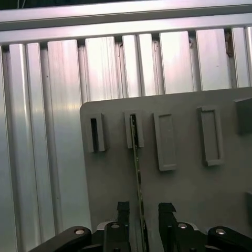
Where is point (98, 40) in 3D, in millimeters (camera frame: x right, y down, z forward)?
(-29, -91, 222)

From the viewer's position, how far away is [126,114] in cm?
19.8

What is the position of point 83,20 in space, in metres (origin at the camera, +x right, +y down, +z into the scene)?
(-0.045, -0.113, 0.222)

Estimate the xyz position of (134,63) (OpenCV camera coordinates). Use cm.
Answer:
(0.9, -6.6, 22.2)

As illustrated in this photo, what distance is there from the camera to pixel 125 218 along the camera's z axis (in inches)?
4.88

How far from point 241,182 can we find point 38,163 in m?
0.211

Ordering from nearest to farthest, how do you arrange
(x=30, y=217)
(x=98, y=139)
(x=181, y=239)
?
(x=181, y=239)
(x=98, y=139)
(x=30, y=217)

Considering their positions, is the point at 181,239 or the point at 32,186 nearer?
the point at 181,239

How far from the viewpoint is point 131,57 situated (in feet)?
0.728

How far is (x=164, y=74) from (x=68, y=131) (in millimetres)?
117

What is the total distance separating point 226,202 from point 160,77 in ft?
0.483

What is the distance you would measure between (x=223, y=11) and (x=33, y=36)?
0.206 meters

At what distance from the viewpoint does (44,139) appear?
21.8 centimetres

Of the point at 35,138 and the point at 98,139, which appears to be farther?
the point at 35,138

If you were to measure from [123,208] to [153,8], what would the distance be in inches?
7.94

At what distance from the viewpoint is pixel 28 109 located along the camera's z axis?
22.0cm

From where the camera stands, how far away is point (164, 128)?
0.202 metres

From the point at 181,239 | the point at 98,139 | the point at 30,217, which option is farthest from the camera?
the point at 30,217

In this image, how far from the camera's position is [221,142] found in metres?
0.201

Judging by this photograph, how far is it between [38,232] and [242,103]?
24.5 cm

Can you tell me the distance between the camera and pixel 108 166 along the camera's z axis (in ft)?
0.689

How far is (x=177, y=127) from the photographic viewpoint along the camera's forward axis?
8.27 inches

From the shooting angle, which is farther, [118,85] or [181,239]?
[118,85]
